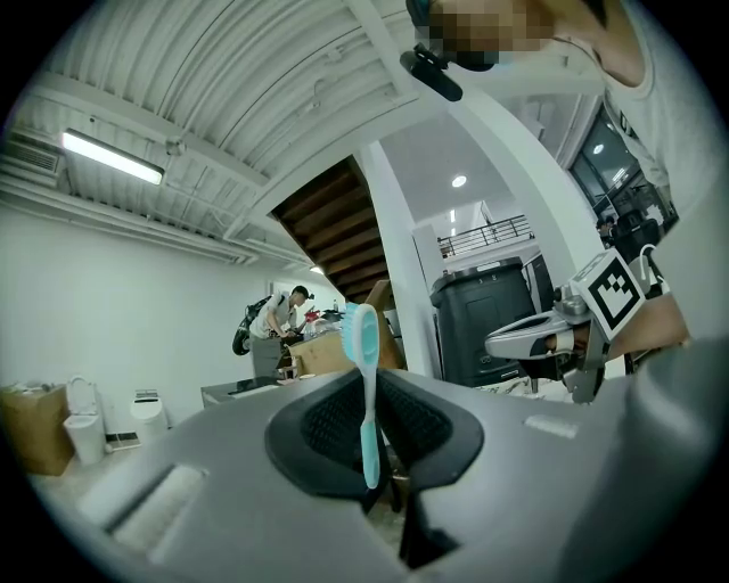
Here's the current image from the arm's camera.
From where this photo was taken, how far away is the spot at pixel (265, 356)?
roughly 1.34 meters
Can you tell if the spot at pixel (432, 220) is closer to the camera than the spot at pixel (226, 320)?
no
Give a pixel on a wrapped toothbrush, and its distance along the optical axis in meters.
not in frame
